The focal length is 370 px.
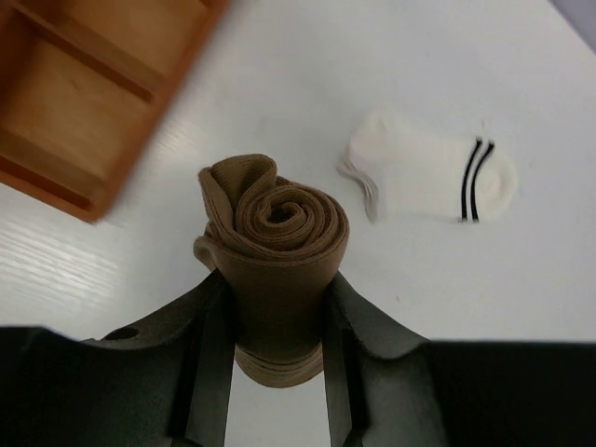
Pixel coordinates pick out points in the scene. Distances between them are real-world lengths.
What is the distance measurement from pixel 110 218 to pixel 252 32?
17.5cm

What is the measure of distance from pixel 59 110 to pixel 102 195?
0.06 m

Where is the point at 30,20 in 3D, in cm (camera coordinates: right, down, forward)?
(-16.0, -12.3, 21.6)

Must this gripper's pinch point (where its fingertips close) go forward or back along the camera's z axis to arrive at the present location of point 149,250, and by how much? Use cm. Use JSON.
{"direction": "forward", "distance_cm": 12.5}

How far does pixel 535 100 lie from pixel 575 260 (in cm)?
20.1

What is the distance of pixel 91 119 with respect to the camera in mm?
248

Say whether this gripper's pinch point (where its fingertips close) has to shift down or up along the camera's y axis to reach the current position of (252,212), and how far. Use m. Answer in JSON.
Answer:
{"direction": "up", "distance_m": 0.022}

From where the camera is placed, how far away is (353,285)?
33.7 centimetres

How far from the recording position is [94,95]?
9.71 inches

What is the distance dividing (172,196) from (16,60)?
125mm

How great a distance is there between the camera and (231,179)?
0.14 meters

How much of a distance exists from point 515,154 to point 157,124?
1.142ft

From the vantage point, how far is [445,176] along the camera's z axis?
1.145 ft

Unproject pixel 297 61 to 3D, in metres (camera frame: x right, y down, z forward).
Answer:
(0.001, -0.131, 0.290)

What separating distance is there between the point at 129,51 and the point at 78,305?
185 millimetres

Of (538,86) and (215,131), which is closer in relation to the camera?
(215,131)

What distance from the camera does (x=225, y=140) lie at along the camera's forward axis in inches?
11.06

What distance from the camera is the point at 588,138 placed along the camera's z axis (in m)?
0.41

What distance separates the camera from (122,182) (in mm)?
261

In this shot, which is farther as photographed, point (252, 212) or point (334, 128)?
point (334, 128)

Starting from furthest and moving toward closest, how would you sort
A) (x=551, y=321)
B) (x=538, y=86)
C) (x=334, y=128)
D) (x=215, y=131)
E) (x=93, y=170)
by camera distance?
1. (x=551, y=321)
2. (x=538, y=86)
3. (x=334, y=128)
4. (x=215, y=131)
5. (x=93, y=170)

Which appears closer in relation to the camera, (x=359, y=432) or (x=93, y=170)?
(x=359, y=432)

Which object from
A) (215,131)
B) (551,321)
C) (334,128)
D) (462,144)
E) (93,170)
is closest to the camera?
(93,170)

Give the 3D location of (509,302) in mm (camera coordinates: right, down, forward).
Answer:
(240, 86, 407)

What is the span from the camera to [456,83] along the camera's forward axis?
341 millimetres

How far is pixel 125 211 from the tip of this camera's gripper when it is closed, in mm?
168

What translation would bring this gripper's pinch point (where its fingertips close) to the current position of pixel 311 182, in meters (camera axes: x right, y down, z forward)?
(0.018, -0.055, 0.159)
